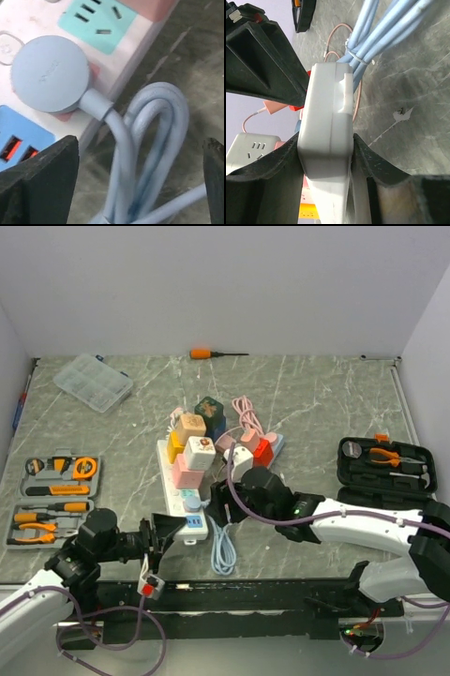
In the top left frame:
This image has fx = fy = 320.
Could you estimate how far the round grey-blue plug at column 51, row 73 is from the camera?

15.3cm

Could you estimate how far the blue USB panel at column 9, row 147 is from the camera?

16.5cm

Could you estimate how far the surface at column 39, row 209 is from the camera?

10.2cm

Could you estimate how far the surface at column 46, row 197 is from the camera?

10.9cm

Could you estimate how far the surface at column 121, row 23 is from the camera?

16.8cm

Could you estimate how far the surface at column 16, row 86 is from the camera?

15.3cm

